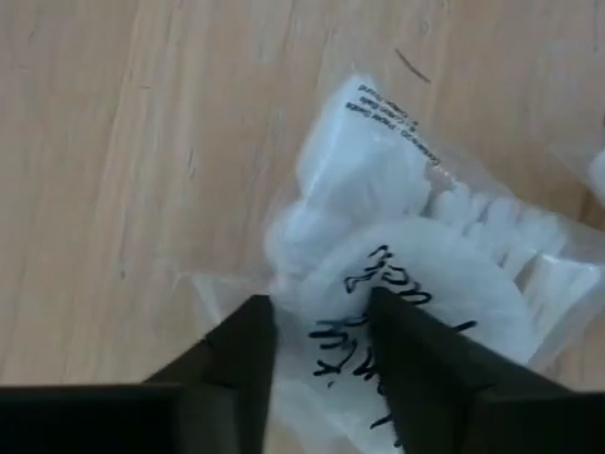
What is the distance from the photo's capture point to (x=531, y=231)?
0.338 ft

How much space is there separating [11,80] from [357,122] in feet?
0.351

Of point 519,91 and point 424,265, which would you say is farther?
point 519,91

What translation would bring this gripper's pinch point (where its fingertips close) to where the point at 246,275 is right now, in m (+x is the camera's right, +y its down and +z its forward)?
(-0.022, -0.006, 0.012)

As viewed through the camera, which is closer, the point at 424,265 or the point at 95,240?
the point at 424,265

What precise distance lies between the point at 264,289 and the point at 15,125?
0.302ft

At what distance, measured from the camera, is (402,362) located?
0.084 metres

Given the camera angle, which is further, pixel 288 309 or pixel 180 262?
pixel 180 262

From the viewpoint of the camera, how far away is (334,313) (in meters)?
0.099

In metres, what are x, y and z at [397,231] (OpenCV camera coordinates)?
(0.022, 0.001, 0.096)

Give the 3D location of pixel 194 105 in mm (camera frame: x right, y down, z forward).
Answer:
(-32, -36, 121)

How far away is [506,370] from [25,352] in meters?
0.134

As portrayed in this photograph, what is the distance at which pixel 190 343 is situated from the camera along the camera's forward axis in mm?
123

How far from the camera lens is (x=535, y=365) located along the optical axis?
0.113 metres

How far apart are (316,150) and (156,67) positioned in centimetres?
5.8

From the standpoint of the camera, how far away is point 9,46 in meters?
0.121

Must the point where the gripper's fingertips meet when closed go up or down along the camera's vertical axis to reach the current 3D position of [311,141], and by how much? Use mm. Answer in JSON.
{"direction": "up", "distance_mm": 42}

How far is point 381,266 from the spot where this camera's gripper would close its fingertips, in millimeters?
22

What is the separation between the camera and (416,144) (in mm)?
102

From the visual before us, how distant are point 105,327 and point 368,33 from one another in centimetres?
11.8

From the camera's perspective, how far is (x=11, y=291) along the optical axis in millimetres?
123

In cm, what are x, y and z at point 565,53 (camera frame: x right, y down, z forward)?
(7.4, -4.9, 11.8)

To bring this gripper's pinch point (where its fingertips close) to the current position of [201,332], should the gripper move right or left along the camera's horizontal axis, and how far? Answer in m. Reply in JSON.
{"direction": "left", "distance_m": 0.036}

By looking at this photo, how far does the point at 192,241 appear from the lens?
0.400 feet

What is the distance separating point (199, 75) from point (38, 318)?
9.1 centimetres
